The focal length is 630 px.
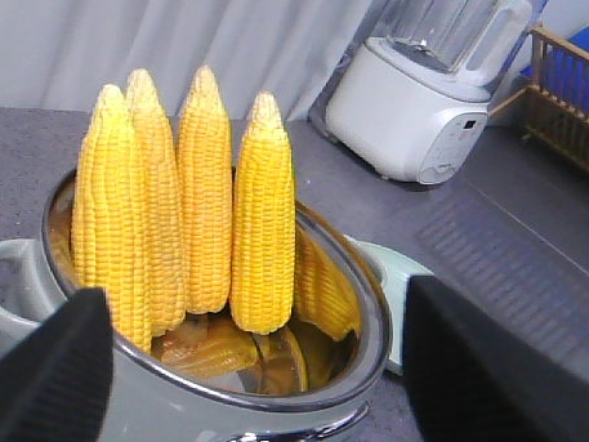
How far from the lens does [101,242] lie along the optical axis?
38.0 centimetres

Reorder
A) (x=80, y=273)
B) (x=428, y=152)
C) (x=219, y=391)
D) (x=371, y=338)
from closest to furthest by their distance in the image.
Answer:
(x=219, y=391)
(x=80, y=273)
(x=371, y=338)
(x=428, y=152)

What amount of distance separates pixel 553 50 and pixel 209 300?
1.07 meters

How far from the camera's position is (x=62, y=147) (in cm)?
70.9

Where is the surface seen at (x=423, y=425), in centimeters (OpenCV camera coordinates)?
(2.2, 3.5, 11.6)

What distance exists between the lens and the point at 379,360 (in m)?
0.41

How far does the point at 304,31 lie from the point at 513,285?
46.3 centimetres

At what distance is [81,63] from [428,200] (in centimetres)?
57.9

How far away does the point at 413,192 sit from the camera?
105.1cm

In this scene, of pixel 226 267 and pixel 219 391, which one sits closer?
pixel 219 391

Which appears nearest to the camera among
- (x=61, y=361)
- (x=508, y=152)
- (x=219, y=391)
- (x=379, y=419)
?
(x=61, y=361)

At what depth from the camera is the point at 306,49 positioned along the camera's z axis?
0.96 metres

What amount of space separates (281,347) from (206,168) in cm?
14.9

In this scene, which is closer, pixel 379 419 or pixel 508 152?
pixel 379 419

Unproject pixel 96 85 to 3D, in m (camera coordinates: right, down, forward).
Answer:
(-0.245, -0.167, 0.767)

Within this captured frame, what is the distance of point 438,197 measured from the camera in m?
1.07

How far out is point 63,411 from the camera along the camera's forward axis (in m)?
0.09

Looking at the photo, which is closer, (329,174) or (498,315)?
(498,315)

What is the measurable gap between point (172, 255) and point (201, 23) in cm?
47.3

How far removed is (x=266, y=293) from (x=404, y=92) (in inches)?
21.75

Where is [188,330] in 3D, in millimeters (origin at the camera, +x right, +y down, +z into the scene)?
(-79, 82, 485)

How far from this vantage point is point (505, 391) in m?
0.09

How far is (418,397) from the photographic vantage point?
117 mm
